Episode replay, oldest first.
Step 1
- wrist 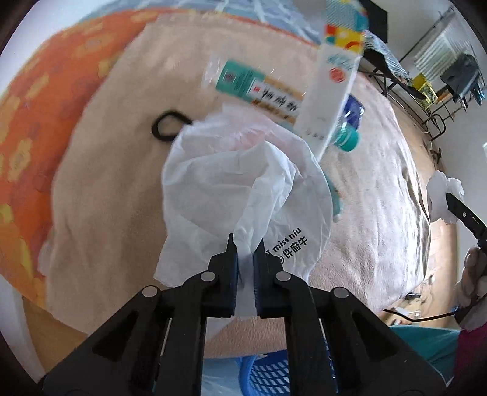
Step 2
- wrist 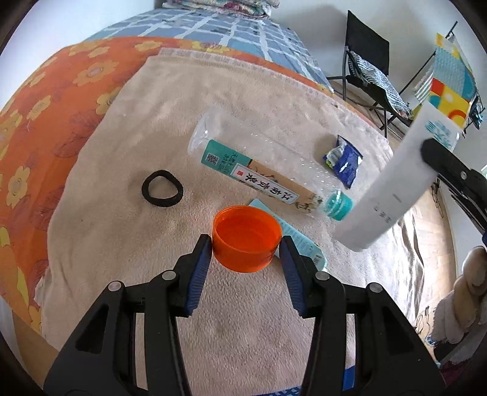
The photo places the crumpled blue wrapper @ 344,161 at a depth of 262mm.
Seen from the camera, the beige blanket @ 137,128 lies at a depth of 187mm.
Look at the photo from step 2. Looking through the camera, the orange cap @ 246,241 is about 127mm away.
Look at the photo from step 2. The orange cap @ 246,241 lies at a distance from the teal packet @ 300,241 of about 77mm.
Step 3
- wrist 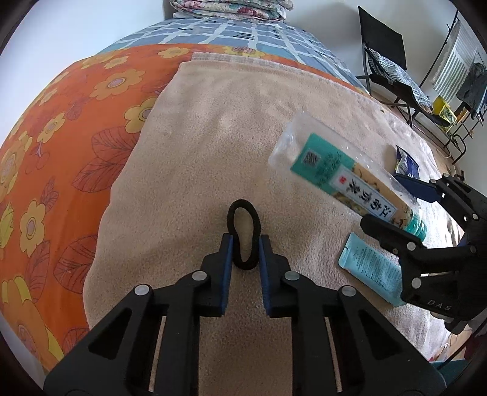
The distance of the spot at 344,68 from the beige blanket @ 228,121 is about 676mm.
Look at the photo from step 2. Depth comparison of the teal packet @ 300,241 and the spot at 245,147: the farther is the teal packet @ 300,241.
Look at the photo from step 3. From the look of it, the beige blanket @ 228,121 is 185mm from the camera.
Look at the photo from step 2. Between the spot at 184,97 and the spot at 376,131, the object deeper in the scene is the spot at 376,131.
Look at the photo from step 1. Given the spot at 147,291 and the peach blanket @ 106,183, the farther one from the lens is the peach blanket @ 106,183.
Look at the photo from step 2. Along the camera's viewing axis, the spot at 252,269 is 116mm out.
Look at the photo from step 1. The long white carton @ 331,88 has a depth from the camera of 143mm.
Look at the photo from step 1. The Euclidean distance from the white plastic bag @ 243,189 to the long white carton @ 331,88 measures 127mm.
